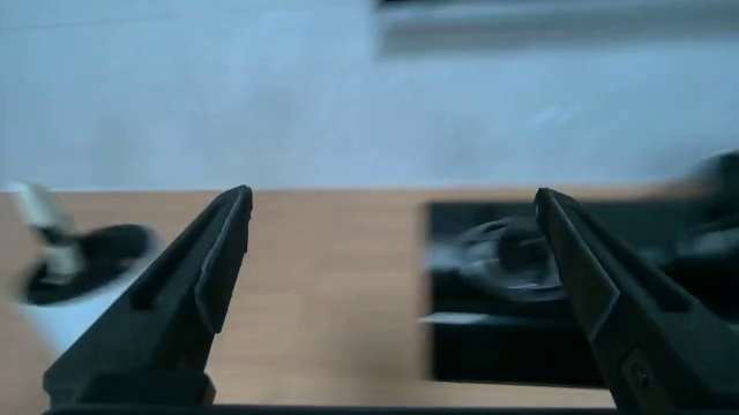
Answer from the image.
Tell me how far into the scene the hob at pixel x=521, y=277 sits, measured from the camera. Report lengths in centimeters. The camera is separated from the hob at pixel x=521, y=277 by 59.4 centimeters.
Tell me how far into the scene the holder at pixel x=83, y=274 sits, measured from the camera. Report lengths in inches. The holder at pixel x=83, y=274 is at a depth of 15.3 inches.
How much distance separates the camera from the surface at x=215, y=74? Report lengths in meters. The estimated depth of the surface at x=215, y=74 from the camera is 0.760 meters.
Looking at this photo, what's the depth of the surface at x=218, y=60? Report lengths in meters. The surface at x=218, y=60 sits 0.745 meters from the camera.
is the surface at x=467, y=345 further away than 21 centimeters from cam yes
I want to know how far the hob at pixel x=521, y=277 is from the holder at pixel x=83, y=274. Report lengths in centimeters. The 3D distance between the hob at pixel x=521, y=277 and the holder at pixel x=83, y=274 comes to 57.5 centimeters.
